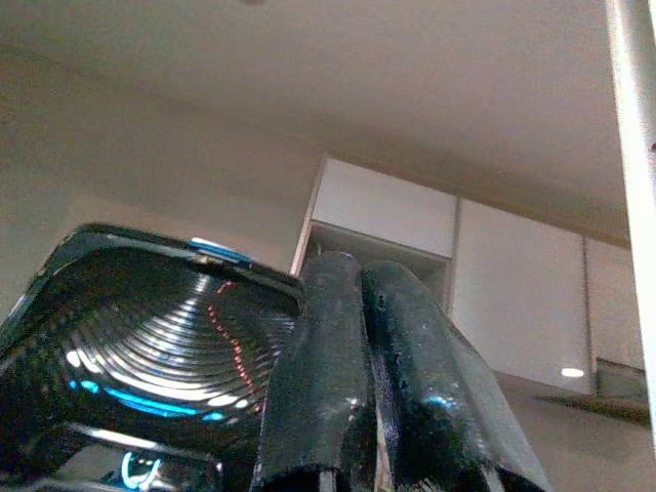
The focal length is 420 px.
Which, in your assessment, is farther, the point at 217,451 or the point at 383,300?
the point at 217,451

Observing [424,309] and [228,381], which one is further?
[228,381]

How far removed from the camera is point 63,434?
0.540 m

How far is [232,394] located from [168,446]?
0.104 m

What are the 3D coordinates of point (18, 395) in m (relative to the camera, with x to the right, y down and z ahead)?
(-0.397, 0.201, 0.533)

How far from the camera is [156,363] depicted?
578mm

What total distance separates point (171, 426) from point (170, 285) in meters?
0.209

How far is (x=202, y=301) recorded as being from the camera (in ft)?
2.144

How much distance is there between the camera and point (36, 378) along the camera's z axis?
53.8cm

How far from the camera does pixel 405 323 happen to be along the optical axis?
6.6 cm

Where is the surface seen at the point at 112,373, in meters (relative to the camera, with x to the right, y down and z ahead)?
(-0.290, 0.181, 0.557)

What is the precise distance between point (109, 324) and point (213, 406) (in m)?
0.191

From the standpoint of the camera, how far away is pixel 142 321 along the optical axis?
1.990 ft

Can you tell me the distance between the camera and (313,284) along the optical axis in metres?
0.078

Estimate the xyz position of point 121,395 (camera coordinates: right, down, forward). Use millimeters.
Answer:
(-274, 207, 549)

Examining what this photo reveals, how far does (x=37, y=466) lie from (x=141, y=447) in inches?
4.93

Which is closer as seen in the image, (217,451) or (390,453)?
(390,453)

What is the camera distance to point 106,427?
0.545 metres

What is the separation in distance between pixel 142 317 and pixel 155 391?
0.111 meters

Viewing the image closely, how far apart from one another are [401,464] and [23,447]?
66.2 cm

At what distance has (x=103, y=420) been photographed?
1.776 ft
